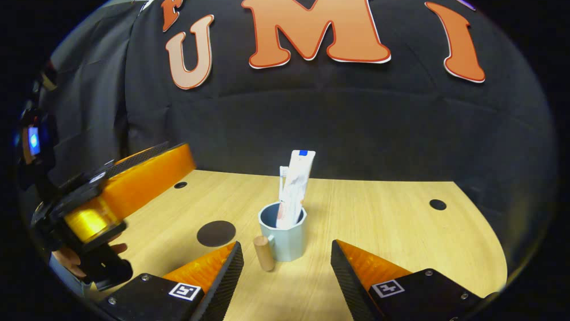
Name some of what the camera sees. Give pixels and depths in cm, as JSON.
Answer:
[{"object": "wooden handle", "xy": [263, 253], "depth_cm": 20.8}, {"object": "wooden desktop", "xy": [373, 218], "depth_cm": 34.4}, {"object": "pale blue cup", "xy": [285, 237], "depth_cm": 23.8}, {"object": "white toothpaste tube", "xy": [295, 186], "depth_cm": 28.3}, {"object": "dark round coaster", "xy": [216, 233], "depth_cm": 34.3}]

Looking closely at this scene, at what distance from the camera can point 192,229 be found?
0.353 metres

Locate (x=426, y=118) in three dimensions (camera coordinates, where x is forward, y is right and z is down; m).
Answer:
(0.350, 0.360, -0.124)

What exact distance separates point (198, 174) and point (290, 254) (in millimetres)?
561

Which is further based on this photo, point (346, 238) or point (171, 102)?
point (171, 102)

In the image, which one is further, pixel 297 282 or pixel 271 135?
pixel 271 135

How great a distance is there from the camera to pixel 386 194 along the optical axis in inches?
16.69

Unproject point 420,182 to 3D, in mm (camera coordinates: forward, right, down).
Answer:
(442, 413, 73)

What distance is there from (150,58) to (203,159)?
1.988ft

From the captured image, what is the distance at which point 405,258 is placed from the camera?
0.218 m

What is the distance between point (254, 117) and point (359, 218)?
1.357 feet

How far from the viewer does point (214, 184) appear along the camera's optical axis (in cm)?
57.7

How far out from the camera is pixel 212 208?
0.439 metres

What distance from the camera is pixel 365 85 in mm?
373

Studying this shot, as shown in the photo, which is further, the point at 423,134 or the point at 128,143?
the point at 128,143

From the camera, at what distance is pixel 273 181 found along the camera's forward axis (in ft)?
1.869

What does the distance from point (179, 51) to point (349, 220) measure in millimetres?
805

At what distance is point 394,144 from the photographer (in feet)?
1.395
